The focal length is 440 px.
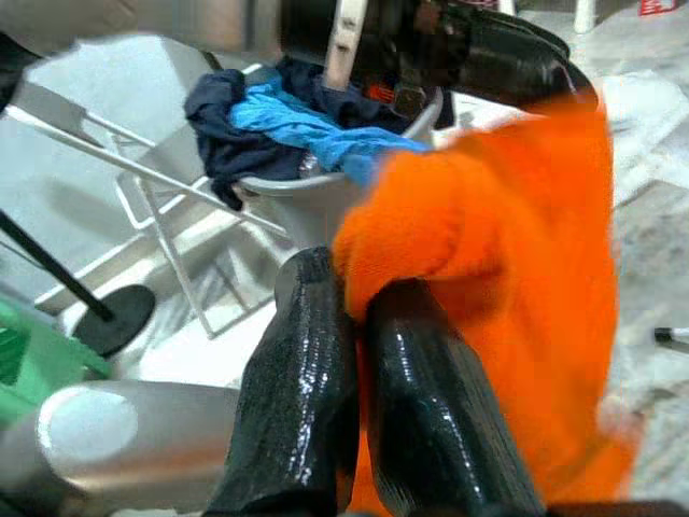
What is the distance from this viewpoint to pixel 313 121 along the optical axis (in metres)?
0.62

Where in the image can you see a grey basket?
[312, 199]

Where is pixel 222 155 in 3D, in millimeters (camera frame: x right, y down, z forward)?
(-186, -150, 665)

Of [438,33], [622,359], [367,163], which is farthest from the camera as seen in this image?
[622,359]

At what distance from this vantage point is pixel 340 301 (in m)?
0.07

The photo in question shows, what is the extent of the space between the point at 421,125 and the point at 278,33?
0.42m

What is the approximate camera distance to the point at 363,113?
62.6cm

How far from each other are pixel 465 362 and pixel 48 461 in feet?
1.03

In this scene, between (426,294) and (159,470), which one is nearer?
(426,294)

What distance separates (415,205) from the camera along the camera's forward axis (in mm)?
71

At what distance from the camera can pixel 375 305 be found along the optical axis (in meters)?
0.07

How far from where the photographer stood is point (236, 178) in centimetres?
66.5

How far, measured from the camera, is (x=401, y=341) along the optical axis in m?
0.06

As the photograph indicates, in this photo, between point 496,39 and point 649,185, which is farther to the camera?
point 649,185

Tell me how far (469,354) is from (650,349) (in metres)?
0.98

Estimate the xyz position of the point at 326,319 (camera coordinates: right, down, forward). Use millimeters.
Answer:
(-3, 10, 65)

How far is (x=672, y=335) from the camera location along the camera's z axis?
2.739 feet
